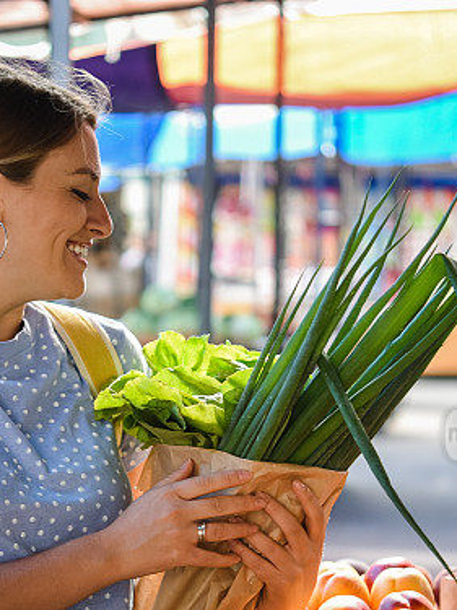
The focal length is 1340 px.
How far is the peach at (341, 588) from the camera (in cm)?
226.6
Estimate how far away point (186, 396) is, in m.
1.718
